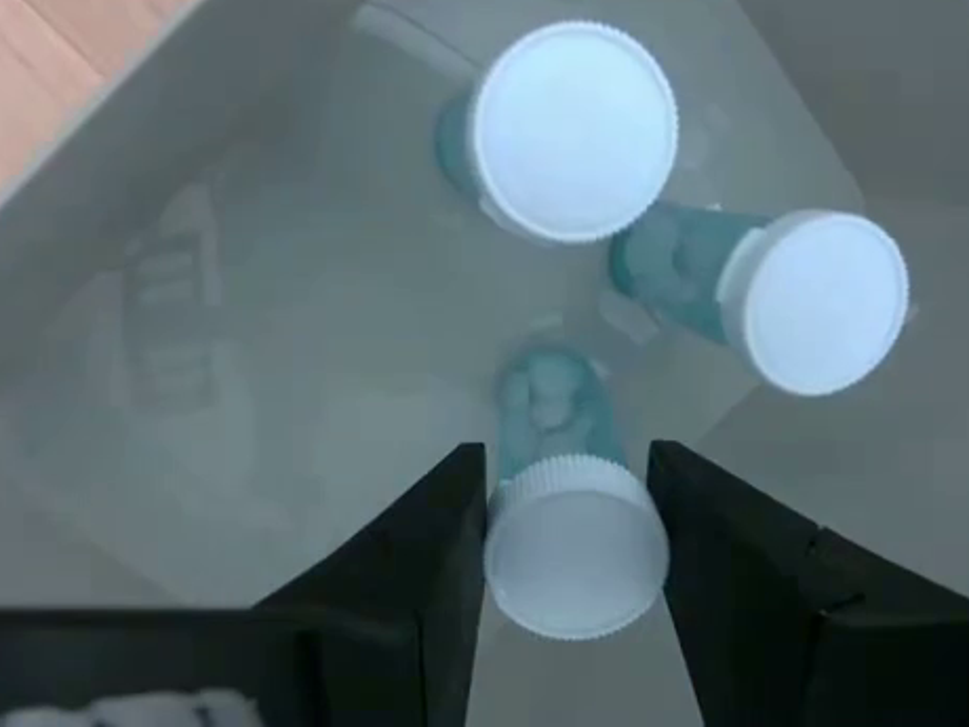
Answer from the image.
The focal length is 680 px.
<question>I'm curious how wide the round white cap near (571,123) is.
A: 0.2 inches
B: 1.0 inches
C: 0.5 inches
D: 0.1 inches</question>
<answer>B</answer>
